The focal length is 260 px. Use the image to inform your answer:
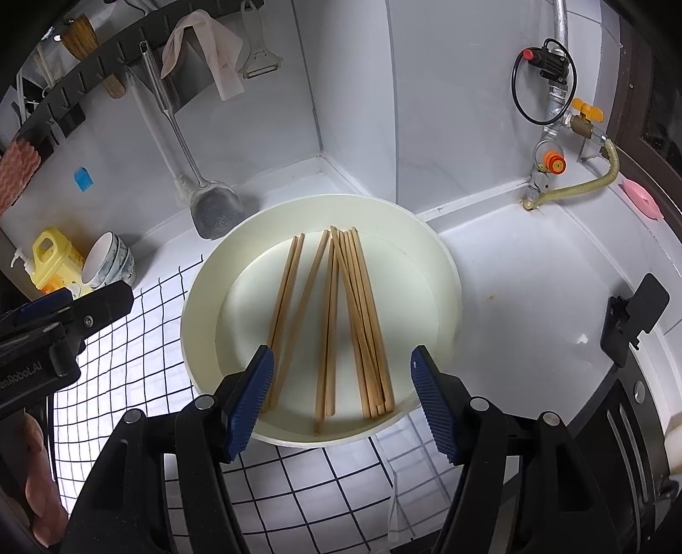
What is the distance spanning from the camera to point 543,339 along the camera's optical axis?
257 mm

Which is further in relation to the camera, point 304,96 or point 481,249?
point 304,96

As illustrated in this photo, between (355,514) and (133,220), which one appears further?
(133,220)

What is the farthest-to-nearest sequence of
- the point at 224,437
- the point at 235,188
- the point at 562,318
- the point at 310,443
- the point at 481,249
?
the point at 235,188 → the point at 481,249 → the point at 562,318 → the point at 310,443 → the point at 224,437

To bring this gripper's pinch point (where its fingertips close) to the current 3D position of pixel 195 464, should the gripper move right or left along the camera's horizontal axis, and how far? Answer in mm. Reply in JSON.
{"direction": "left", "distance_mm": 39}

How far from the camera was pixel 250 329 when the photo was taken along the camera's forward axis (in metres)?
0.292

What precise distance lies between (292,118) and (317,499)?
1.870ft

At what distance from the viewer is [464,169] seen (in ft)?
1.006

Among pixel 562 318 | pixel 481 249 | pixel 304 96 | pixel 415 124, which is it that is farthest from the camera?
pixel 304 96

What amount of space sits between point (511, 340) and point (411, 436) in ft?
0.540

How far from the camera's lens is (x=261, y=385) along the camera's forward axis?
0.098m

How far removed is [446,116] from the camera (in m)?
0.230

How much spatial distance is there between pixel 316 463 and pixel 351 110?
42.1 cm

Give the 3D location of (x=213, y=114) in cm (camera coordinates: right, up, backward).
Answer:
(-22.0, 30.0, -33.2)

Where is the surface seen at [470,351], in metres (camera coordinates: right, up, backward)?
(0.146, -0.069, -0.268)

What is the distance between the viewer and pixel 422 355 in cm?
10.8

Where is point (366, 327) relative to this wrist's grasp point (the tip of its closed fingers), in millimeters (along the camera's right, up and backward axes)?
(24, -2, -143)

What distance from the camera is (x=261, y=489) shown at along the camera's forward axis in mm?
207

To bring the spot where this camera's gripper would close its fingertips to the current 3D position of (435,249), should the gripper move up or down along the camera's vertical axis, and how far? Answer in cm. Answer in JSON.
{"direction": "up", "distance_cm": 8.0}

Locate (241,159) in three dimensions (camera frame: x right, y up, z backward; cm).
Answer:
(-19.1, 24.8, -42.5)

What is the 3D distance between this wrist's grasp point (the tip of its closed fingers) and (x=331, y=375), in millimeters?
130

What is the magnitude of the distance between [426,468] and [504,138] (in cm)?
43.6

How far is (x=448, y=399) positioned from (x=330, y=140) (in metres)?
0.466

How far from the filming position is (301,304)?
29.9 centimetres

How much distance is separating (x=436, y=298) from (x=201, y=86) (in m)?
0.450

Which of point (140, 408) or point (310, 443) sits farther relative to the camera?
point (140, 408)

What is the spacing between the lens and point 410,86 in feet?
0.626
